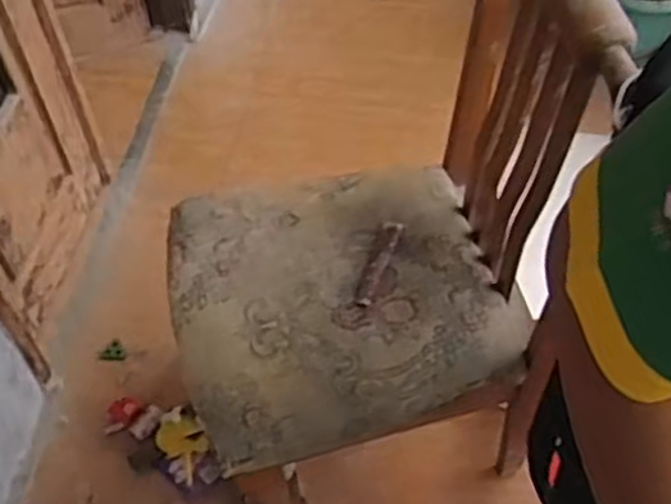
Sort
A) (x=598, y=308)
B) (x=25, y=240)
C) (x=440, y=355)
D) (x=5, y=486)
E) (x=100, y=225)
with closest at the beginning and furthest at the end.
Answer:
1. (x=598, y=308)
2. (x=440, y=355)
3. (x=5, y=486)
4. (x=25, y=240)
5. (x=100, y=225)

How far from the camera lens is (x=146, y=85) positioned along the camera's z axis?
5.933 feet

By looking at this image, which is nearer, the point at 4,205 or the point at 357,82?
the point at 4,205

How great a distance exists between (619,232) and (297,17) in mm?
1676

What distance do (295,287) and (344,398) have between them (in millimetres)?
167

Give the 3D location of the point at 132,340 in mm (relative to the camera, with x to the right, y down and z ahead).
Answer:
(-356, 157, 1544)

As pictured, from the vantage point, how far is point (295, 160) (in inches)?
71.53

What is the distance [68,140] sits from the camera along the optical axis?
1559mm

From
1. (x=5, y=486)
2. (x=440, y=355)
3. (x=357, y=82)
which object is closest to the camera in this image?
(x=440, y=355)

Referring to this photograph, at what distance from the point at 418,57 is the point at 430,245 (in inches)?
29.98

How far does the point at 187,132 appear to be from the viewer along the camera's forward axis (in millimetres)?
1831

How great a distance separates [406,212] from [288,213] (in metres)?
0.168

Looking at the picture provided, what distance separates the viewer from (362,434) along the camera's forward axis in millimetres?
1057

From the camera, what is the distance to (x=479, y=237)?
1182mm

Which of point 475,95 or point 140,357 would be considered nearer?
point 475,95

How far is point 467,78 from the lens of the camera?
1147 millimetres

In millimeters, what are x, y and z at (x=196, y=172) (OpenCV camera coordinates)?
(-281, -162, 1783)

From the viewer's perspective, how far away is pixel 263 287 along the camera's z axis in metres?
1.152

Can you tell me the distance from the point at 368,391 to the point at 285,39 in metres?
1.074

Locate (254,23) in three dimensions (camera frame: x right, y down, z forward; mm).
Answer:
(-177, -507, 1936)

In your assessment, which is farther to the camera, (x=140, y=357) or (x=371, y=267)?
(x=140, y=357)

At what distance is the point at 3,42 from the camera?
1.330 meters

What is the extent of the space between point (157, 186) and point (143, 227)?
0.114 metres
